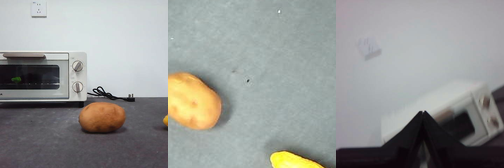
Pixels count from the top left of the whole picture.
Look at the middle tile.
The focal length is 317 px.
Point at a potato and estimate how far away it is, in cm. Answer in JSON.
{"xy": [188, 101], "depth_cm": 38.3}
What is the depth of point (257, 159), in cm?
42.1
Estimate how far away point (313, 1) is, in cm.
46.6
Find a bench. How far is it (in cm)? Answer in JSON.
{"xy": [301, 41], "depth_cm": 45.3}
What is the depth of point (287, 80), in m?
0.442
